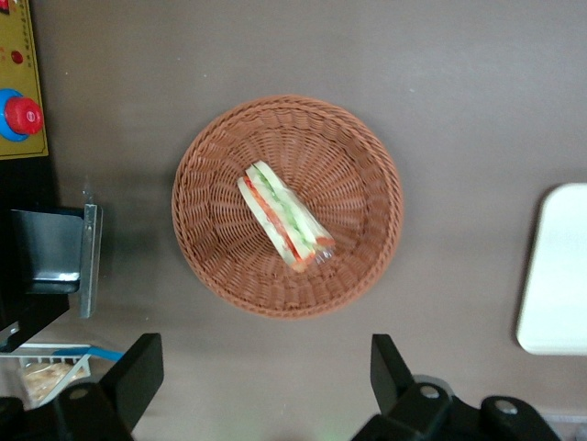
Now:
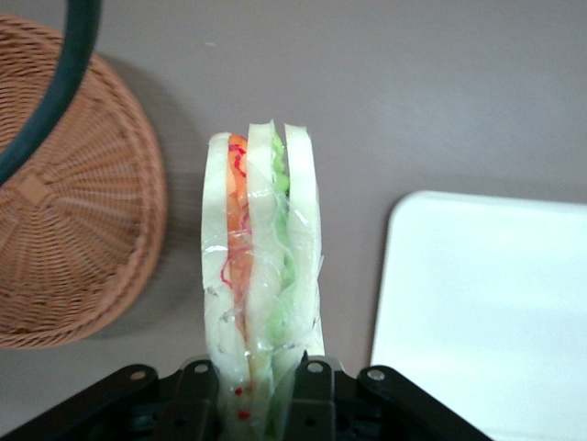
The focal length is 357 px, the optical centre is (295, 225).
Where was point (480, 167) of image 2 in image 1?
out of view
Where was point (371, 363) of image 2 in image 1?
[522, 304]
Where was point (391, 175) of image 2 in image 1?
[543, 174]
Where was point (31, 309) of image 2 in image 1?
[289, 291]
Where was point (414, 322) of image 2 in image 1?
[554, 274]
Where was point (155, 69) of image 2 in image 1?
[371, 112]
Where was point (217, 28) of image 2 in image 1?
[419, 77]
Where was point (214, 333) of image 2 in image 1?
moved
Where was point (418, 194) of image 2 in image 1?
[563, 186]
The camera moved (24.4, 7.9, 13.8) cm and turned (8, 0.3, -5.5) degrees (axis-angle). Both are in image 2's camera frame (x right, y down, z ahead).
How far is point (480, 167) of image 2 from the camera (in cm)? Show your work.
In image 1: out of view, so can't triangulate
Depth by eye ≈ 34.3 cm
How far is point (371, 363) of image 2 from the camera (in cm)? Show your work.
In image 1: (522, 304)
Lens distortion: small
With the camera's turn undone = (522, 304) rotated by (-8, -0.3, 5.5) degrees = (518, 381)
Shift in x = 518 - 371 = 147 px
Pixels from centre = 518 - 295 = 223 px
Depth = (focal length · move right - pixels from centre · move ahead) / shift = (357 · 24.4 - 223 · 13.8) / 147 = (8710.8 - 3077.4) / 147 = 5633.4 / 147 = 38.3 cm
